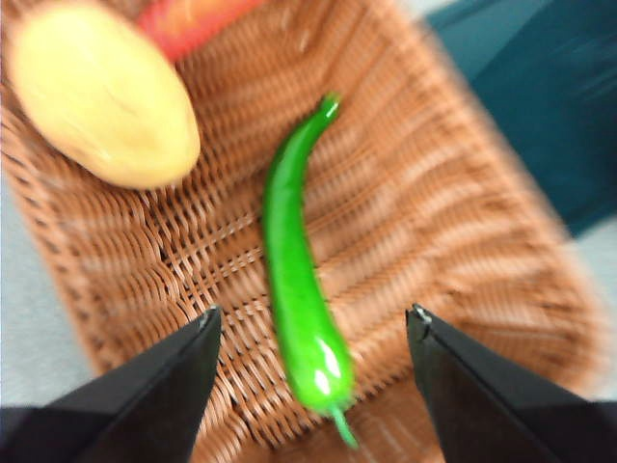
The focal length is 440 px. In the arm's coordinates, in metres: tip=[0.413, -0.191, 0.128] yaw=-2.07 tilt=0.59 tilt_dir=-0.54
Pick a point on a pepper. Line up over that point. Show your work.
Pepper: pixel (296, 281)
Where the gripper would land: (311, 326)
Error right in the image ≈ -0.007 m
Error up in the image ≈ 0.022 m
Image right, in the arm's axes = (cos(yaw), sin(yaw)) = (cos(-2.07), sin(-2.07)) = (-0.479, -0.878)
Image up, in the arm's axes = (-sin(yaw), cos(yaw)) = (0.878, -0.479)
Move = error right × image right + error up × image up = -0.007 × (-0.479, -0.878) + 0.022 × (0.878, -0.479) = (0.023, -0.004) m
Goal = tip + move = (0.413, -0.191) + (0.023, -0.004) = (0.436, -0.195) m
Distance to move = √(0.023² + (-0.004)²) = 0.023 m
Lined up already (within 0.02 m)? 0.023 ≥ 0.02, so no
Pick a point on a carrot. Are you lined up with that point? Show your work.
Carrot: pixel (187, 16)
Where the gripper would land: (311, 326)
Error right in the image ≈ -0.064 m
Error up in the image ≈ 0.160 m
Image right, in the arm's axes = (cos(yaw), sin(yaw)) = (cos(-2.07), sin(-2.07)) = (-0.479, -0.878)
Image up, in the arm's axes = (-sin(yaw), cos(yaw)) = (0.878, -0.479)
Move = error right × image right + error up × image up = -0.064 × (-0.479, -0.878) + 0.160 × (0.878, -0.479) = (0.171, -0.020) m
Goal = tip + move = (0.413, -0.191) + (0.171, -0.020) = (0.584, -0.211) m
Distance to move = √(0.171² + (-0.020)²) = 0.172 m
Lined up (within 0.02 m)? 0.172 ≥ 0.02, so no
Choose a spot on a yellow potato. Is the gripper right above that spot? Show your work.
Yellow potato: pixel (101, 97)
Where the gripper would land: (311, 326)
Error right in the image ≈ -0.090 m
Error up in the image ≈ 0.096 m
Image right, in the arm's axes = (cos(yaw), sin(yaw)) = (cos(-2.07), sin(-2.07)) = (-0.479, -0.878)
Image up, in the arm's axes = (-sin(yaw), cos(yaw)) = (0.878, -0.479)
Move = error right × image right + error up × image up = -0.090 × (-0.479, -0.878) + 0.096 × (0.878, -0.479) = (0.127, 0.033) m
Goal = tip + move = (0.413, -0.191) + (0.127, 0.033) = (0.540, -0.158) m
Distance to move = √(0.127² + 0.033²) = 0.131 m
Lined up (within 0.02 m)? 0.131 ≥ 0.02, so no
